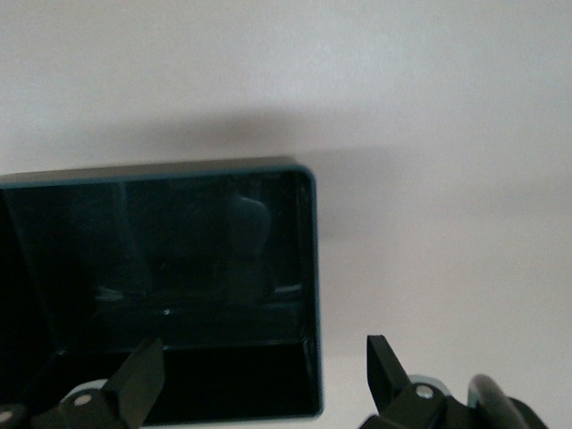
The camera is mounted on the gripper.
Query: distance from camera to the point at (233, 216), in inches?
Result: 14 in.
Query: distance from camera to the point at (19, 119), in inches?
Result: 13 in.
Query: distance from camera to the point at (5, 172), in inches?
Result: 14 in.
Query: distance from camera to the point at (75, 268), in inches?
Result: 15 in.
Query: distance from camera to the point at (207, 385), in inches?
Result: 14 in.
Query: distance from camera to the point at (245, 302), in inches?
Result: 15 in.
